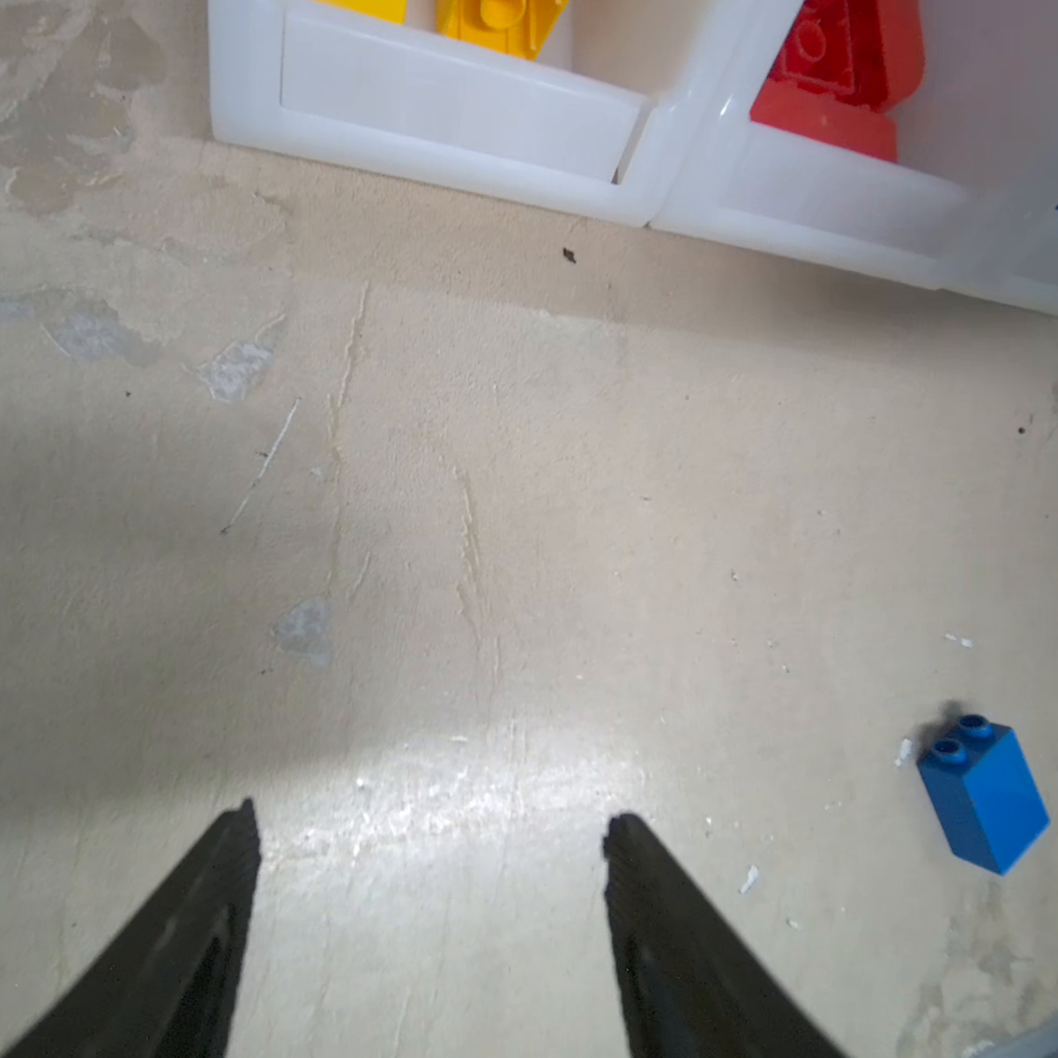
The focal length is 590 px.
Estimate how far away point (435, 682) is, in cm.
17.0
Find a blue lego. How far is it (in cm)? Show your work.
Pixel: (977, 777)
Opposite edges: (937, 814), (1032, 775)
Span in the image = sqrt((1032 - 937)^2 + (814 - 775)^2) = 103 px
True span: about 3.6 cm
Distance from the camera = focal length * true span / span in the image = 590 * 3.6 / 103 = 20.6 cm
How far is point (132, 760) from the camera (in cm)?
14.7
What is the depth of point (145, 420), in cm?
15.4
